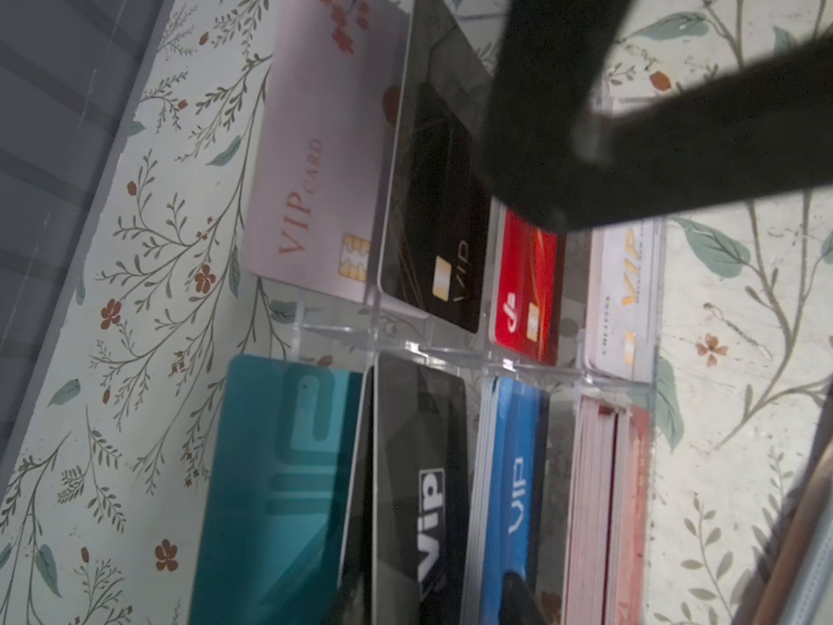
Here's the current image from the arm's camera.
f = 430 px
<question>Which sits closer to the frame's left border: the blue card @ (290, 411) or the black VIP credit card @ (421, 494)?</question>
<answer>the blue card</answer>
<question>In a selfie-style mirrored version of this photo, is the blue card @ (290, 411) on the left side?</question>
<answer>no</answer>
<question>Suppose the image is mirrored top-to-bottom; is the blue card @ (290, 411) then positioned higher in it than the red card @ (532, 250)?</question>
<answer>yes</answer>
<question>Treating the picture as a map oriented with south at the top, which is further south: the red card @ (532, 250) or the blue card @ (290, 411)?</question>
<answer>the red card</answer>
